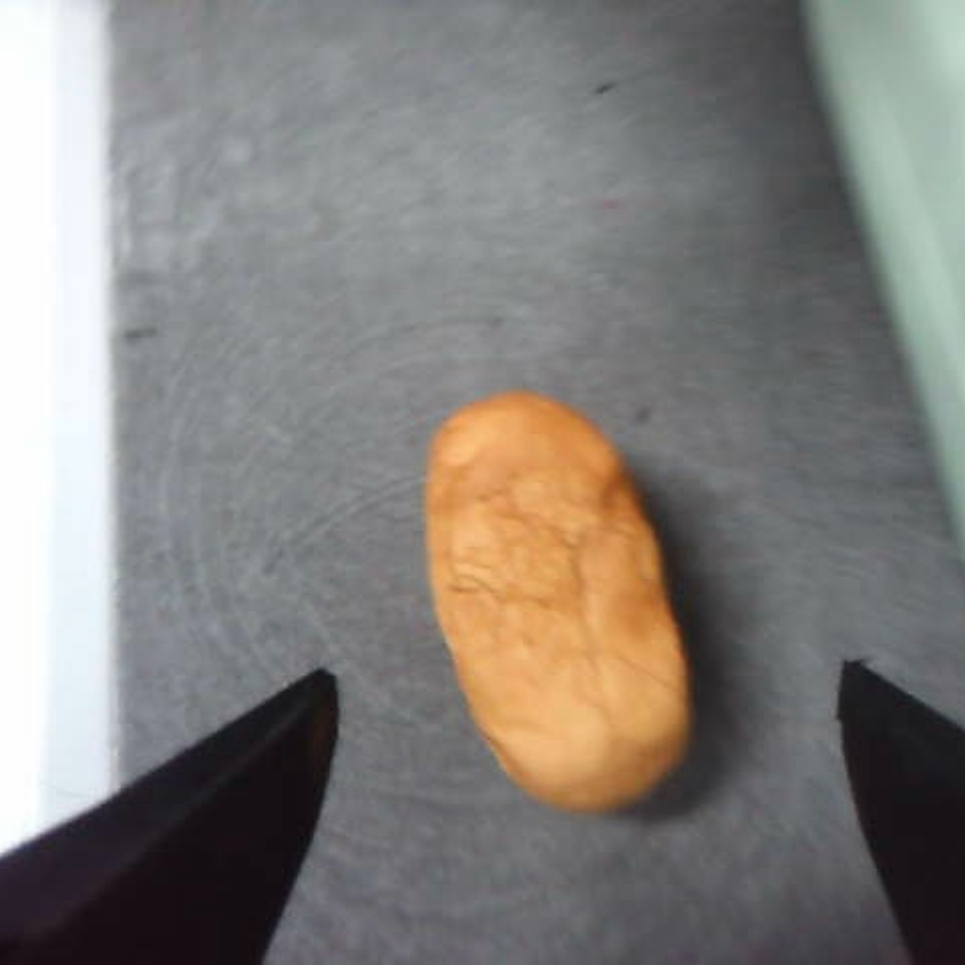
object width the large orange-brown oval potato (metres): 0.047
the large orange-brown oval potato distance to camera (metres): 0.187
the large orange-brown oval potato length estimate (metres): 0.090
